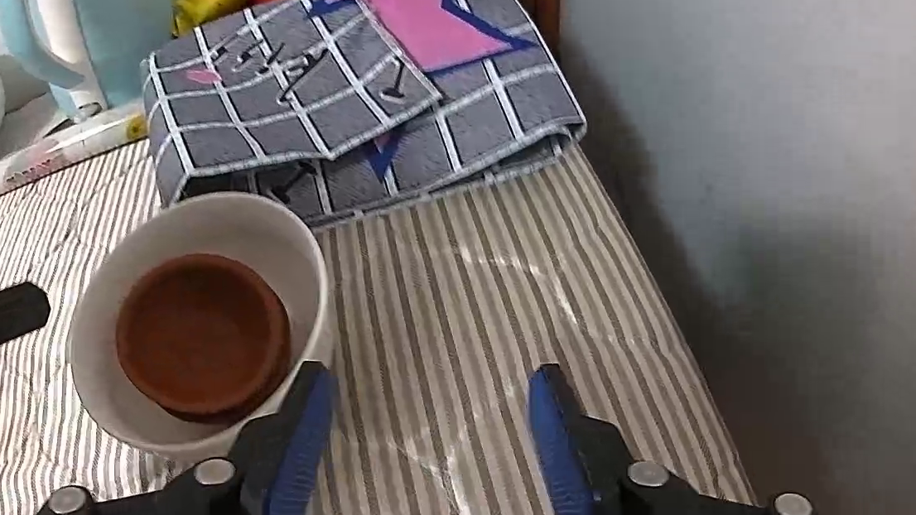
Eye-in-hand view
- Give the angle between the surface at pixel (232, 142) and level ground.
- 26°
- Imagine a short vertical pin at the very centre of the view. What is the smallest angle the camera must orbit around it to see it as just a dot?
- 37°
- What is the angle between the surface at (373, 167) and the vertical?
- 66°
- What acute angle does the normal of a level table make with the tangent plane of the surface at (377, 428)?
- 90°
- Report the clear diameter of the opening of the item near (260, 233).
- 111mm
